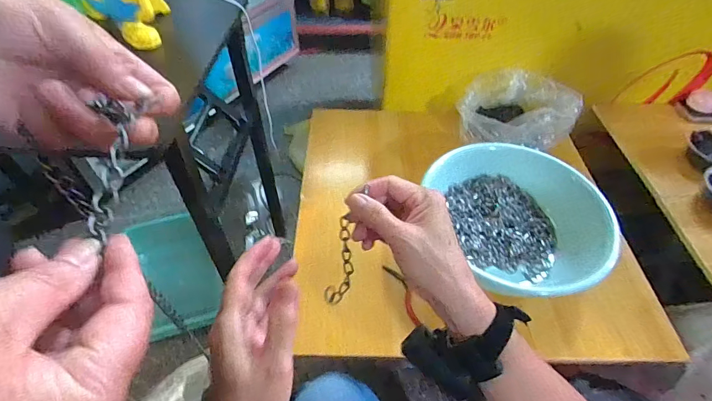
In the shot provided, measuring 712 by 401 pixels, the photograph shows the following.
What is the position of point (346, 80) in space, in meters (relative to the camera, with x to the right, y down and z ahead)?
(-0.048, -0.594, 1.889)

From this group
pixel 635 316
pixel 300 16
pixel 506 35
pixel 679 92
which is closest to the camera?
pixel 635 316

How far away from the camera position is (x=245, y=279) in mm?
296

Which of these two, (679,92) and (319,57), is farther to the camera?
(319,57)

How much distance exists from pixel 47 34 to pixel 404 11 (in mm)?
696

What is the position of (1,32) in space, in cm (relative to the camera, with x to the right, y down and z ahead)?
(-18.1, -8.6, 19.6)

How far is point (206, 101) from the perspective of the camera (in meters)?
0.77

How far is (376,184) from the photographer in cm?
33.9

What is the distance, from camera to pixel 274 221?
1216mm

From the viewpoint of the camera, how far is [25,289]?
13.6 centimetres

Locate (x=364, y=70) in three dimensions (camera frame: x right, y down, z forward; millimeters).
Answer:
(39, -633, 1858)

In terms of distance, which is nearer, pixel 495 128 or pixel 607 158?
pixel 495 128

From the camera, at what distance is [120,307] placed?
0.15m

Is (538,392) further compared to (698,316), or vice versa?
(698,316)

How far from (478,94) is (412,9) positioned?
24.7 cm

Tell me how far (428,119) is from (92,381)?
2.783 ft

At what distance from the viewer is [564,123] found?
29.77 inches

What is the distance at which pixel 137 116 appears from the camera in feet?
0.68

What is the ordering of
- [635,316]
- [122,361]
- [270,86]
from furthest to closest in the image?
1. [270,86]
2. [635,316]
3. [122,361]

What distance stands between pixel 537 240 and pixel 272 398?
0.57 m

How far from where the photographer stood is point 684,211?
2.248 ft

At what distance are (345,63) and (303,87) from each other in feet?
0.78

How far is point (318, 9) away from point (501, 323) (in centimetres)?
224.8
